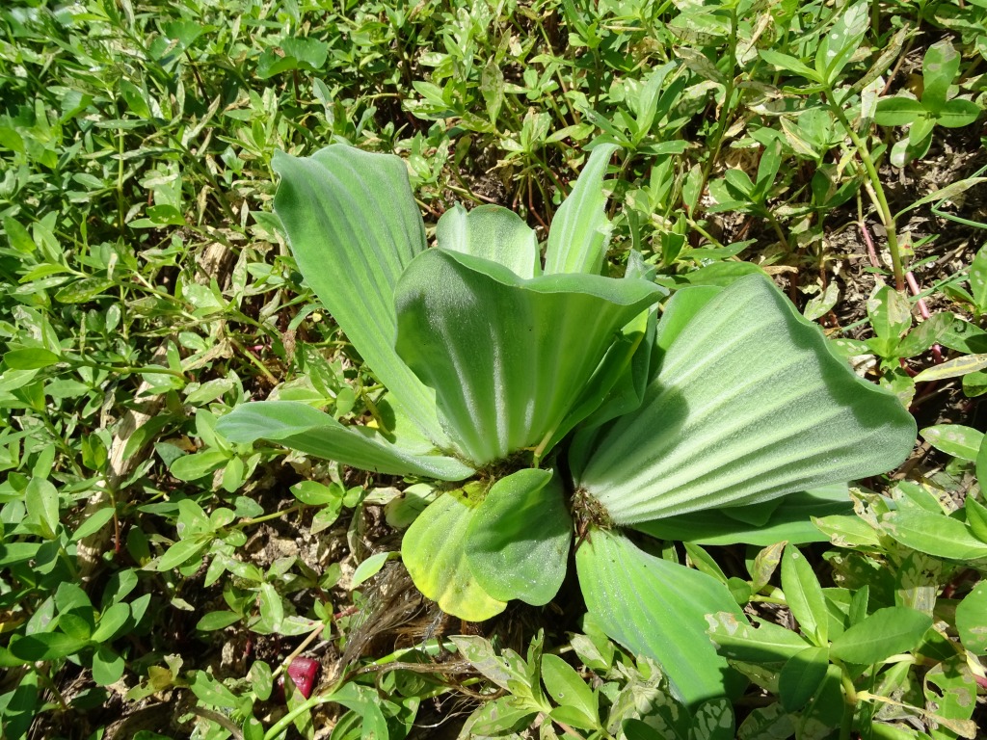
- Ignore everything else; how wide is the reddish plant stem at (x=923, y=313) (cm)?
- roughly 0.3 cm
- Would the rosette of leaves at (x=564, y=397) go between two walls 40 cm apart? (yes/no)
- yes
